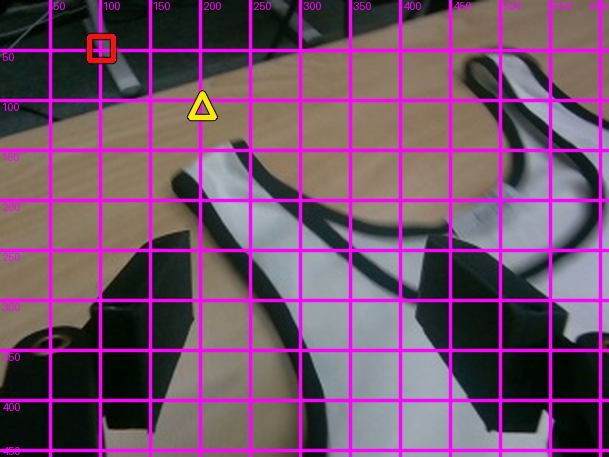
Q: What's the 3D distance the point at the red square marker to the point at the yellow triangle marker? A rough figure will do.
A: 145 cm
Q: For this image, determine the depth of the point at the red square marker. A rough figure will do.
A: 143 cm
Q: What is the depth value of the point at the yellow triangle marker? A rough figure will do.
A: 28 cm
